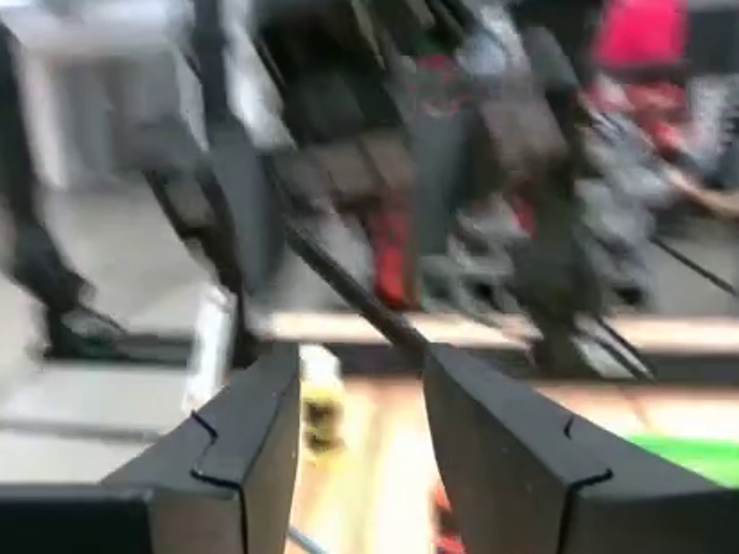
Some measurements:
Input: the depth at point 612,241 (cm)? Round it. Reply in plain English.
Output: The z-distance from the camera to point 612,241 is 220cm.
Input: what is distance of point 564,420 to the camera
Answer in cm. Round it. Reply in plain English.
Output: Point 564,420 lies at roughly 8cm from the camera.
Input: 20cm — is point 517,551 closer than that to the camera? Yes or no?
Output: yes
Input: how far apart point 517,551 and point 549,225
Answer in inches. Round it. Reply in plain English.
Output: A string stretched from point 517,551 to point 549,225 would measure 22in.
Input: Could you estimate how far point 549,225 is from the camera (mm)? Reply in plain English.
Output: Relative to the camera, point 549,225 sits at a depth of 611mm.
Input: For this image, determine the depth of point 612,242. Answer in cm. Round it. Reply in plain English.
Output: The z-distance from the camera to point 612,242 is 220cm.
